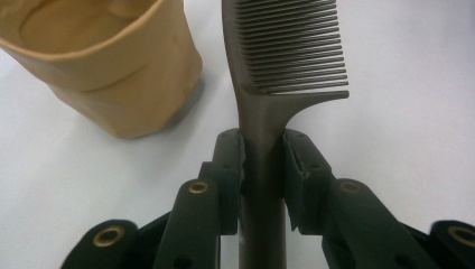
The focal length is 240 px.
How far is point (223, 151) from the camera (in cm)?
8.1
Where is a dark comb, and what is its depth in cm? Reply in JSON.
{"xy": [291, 50], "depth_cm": 9.0}
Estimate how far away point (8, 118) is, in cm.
15.4
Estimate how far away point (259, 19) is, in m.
0.091
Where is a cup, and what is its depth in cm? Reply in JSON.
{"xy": [113, 67], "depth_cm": 9.6}
